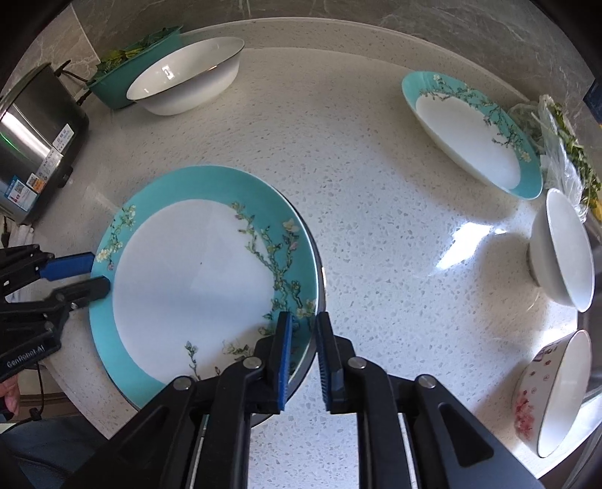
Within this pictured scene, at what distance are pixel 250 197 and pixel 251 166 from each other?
0.05 m

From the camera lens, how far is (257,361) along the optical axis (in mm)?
79

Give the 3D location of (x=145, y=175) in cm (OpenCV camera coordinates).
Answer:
(-17.2, -9.2, 20.1)

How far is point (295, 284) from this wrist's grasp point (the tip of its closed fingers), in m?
0.02

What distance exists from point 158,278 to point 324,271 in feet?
0.43

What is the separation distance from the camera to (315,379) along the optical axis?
146 millimetres

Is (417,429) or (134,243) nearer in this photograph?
(417,429)

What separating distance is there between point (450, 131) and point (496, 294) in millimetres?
186

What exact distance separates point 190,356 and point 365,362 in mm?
127

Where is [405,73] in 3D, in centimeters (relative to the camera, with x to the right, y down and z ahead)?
(15.8, -28.0, 23.8)

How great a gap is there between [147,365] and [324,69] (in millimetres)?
394

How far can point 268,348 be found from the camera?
0.09 meters

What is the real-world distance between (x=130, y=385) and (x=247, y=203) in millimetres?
170

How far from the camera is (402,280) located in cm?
16.3

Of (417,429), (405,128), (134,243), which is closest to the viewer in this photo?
(417,429)

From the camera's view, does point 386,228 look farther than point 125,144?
No

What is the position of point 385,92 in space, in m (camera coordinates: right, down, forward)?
(0.109, -0.215, 0.228)

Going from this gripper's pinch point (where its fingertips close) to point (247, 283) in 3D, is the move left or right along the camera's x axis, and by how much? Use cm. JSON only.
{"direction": "left", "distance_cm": 3.8}

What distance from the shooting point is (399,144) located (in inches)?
7.93

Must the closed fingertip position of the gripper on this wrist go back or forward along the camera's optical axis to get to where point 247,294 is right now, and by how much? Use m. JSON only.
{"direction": "forward", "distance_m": 0.025}

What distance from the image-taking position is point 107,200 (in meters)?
0.19

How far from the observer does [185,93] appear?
6.96 inches

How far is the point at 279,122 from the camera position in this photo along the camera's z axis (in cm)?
21.2

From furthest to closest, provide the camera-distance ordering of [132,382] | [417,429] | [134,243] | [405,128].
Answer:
1. [405,128]
2. [134,243]
3. [132,382]
4. [417,429]

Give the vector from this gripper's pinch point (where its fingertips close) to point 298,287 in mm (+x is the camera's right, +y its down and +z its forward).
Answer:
(-3, -19, 10)

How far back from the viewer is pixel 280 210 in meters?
0.15
